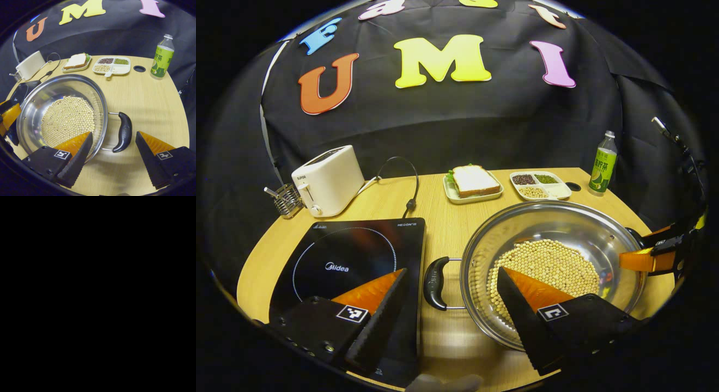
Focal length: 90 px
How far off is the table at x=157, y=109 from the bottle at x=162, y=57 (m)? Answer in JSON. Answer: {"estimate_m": 0.195}
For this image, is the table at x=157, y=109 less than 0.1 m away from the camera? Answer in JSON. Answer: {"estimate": false}
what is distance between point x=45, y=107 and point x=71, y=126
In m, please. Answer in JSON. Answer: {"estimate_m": 0.136}
